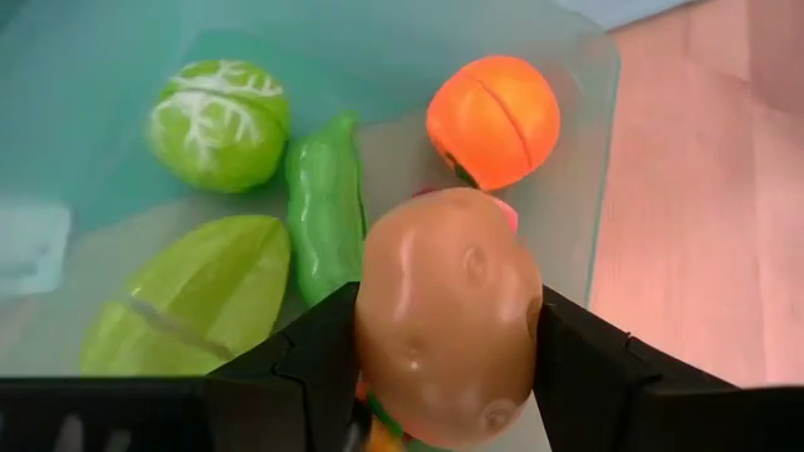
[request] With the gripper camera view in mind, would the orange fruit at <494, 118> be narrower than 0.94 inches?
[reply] no
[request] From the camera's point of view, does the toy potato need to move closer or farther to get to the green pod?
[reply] farther
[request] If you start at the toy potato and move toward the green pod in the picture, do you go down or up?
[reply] up
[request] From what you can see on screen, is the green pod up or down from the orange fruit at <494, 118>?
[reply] down
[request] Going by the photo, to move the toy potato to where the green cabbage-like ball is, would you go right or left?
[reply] left
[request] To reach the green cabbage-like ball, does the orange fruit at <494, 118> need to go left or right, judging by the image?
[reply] left
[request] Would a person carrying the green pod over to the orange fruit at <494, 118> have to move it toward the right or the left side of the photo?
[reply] right
